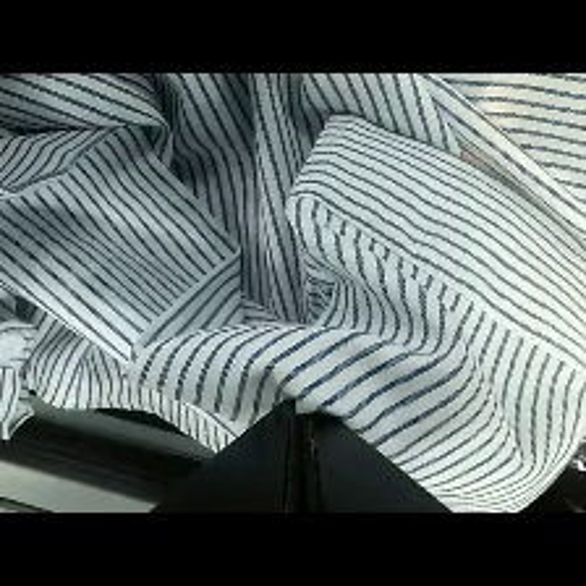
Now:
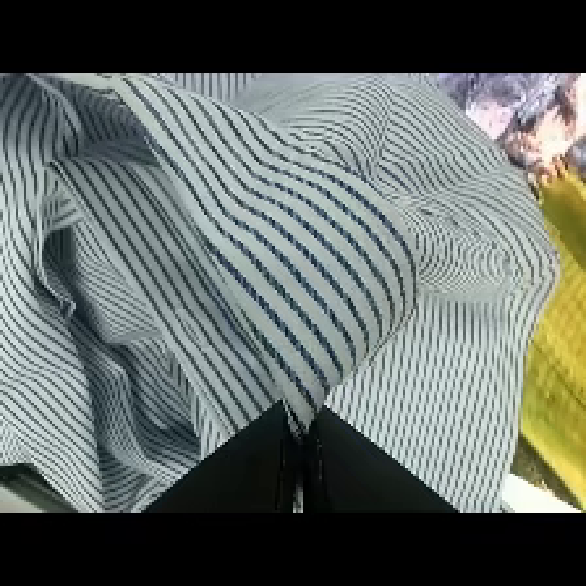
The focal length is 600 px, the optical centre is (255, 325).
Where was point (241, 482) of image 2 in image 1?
on the gripper
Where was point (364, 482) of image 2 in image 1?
on the gripper
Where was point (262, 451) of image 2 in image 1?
on the gripper
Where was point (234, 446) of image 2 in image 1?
on the gripper
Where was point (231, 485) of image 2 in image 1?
on the gripper
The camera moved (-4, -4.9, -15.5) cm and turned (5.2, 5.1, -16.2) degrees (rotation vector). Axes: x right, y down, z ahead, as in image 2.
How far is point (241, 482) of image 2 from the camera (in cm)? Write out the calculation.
Match in image 1: it moves with the camera, so can't triangulate
Depth ≈ 11.1 cm
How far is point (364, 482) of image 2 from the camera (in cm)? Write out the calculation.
Match in image 1: it moves with the camera, so can't triangulate
Depth ≈ 11.2 cm
